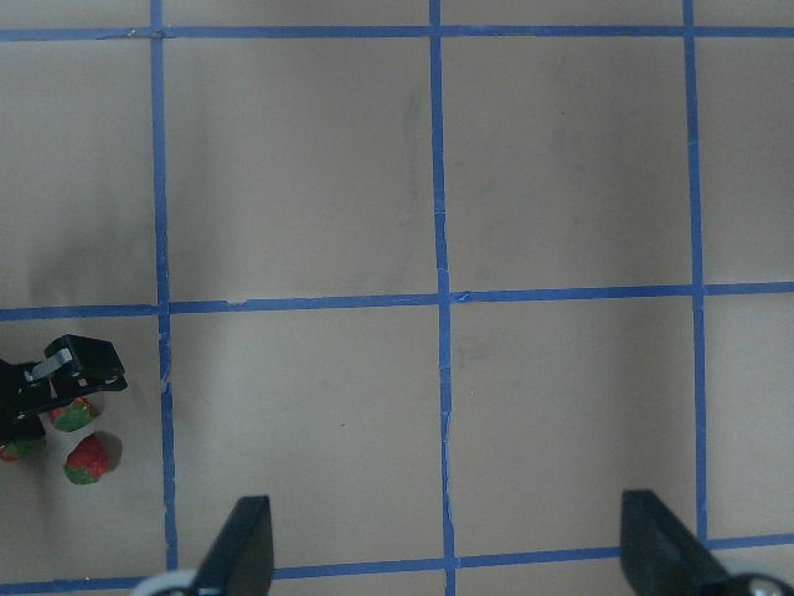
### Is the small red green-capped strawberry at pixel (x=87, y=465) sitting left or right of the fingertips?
left

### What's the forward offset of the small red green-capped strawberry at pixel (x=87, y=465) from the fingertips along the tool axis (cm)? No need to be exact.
30 cm

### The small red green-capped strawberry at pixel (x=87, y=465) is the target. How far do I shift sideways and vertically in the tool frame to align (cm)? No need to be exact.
27 cm to the left / 11 cm down

